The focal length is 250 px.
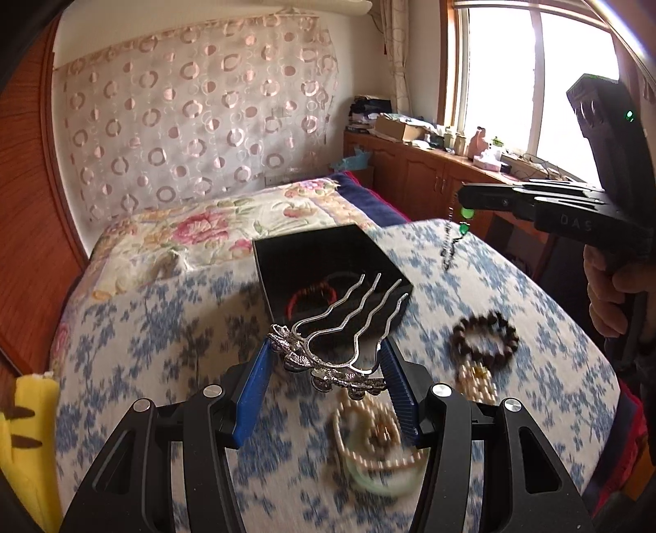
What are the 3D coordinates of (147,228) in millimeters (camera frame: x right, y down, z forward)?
(-879, -244, 985)

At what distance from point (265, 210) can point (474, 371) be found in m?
1.105

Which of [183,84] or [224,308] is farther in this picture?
[183,84]

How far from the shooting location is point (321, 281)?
12.11 inches

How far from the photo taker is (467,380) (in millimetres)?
193

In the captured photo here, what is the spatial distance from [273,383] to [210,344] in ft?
0.261

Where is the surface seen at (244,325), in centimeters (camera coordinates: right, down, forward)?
(-8.7, 4.8, 25.0)

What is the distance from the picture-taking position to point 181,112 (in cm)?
130.8

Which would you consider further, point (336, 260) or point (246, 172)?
point (246, 172)

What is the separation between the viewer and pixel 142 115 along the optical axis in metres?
1.154

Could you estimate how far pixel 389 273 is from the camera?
9.78 inches

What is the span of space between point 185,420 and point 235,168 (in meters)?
2.094

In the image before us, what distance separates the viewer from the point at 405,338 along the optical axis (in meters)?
0.242

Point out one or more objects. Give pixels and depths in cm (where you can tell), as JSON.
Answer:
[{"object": "blue floral bedspread", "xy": [164, 328], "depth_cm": 23.8}, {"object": "yellow plush toy", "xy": [25, 443]}, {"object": "brown bead bracelet", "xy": [484, 338]}, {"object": "open black box", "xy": [328, 262], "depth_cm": 31.2}, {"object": "silver hair comb", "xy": [297, 360], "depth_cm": 10.7}, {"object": "earring", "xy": [461, 229]}]

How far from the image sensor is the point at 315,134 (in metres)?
1.897

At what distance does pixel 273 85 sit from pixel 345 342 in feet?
6.749

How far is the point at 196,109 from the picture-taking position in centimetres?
135.5

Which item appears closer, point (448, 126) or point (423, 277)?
point (423, 277)
